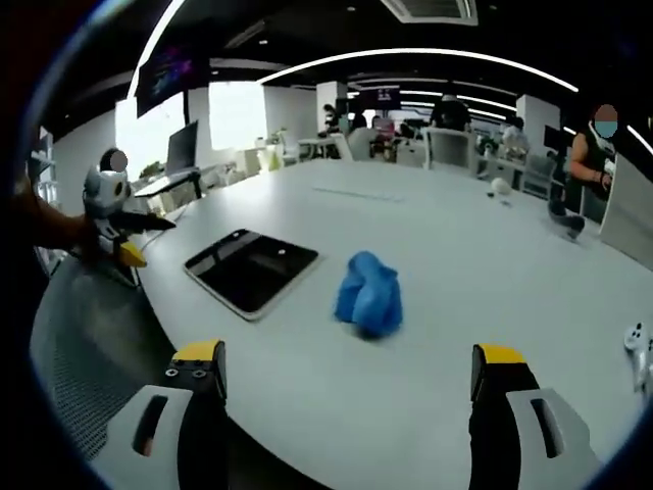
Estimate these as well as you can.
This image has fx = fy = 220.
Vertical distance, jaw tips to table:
0.08 m
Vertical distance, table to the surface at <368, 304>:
0.03 m
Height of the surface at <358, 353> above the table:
0.00 m
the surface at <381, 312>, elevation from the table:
0.03 m
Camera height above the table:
0.20 m
